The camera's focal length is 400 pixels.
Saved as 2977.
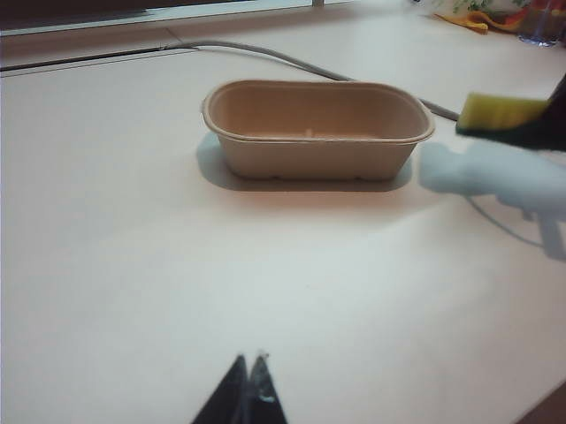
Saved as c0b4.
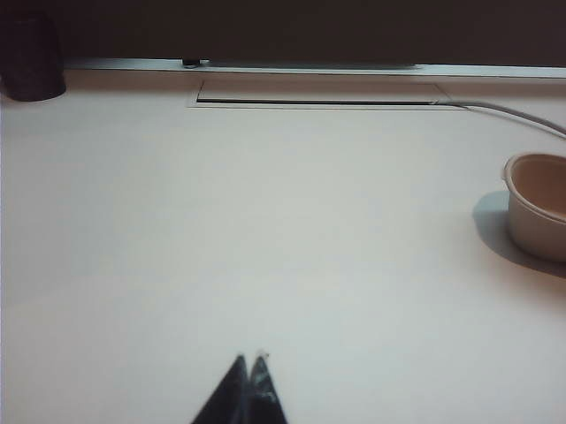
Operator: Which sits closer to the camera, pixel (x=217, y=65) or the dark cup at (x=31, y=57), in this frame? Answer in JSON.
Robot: {"estimate": "dark cup at (x=31, y=57)"}
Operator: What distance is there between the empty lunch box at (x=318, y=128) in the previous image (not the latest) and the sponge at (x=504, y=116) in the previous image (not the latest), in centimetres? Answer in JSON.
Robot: {"estimate_cm": 15.7}
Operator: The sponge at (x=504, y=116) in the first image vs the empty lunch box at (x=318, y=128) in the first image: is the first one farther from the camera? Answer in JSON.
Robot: {"estimate": false}
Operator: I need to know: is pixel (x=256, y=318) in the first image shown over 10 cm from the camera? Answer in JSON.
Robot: {"estimate": true}
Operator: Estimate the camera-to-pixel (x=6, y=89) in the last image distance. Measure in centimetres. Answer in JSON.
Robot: {"estimate_cm": 52.4}
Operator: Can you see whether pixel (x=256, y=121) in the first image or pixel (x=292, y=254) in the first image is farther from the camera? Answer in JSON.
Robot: {"estimate": "pixel (x=256, y=121) in the first image"}
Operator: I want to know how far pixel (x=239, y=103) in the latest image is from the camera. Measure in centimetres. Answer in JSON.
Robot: {"estimate_cm": 54.7}
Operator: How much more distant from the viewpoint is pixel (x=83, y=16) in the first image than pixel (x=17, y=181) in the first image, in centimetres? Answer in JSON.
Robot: {"estimate_cm": 27.4}
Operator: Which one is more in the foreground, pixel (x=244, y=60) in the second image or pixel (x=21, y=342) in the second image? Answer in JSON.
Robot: {"estimate": "pixel (x=21, y=342) in the second image"}
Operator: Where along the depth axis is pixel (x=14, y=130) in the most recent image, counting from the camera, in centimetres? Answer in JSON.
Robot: {"estimate_cm": 46.1}
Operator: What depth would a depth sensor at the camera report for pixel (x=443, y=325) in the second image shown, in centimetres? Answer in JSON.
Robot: {"estimate_cm": 25.9}
